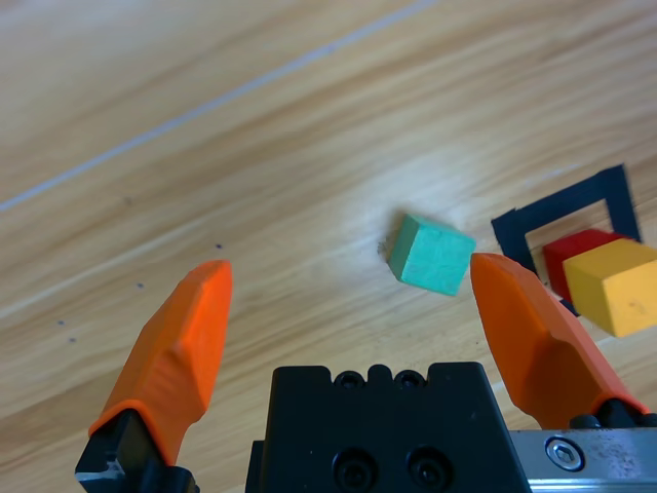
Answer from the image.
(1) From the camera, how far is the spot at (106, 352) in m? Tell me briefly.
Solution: The spot at (106, 352) sits about 0.310 m away.
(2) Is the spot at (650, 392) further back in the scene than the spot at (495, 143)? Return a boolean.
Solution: true
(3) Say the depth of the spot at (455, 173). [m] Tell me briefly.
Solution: That's 0.285 m.
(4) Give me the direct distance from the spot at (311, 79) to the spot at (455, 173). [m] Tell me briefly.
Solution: I get 0.118 m.
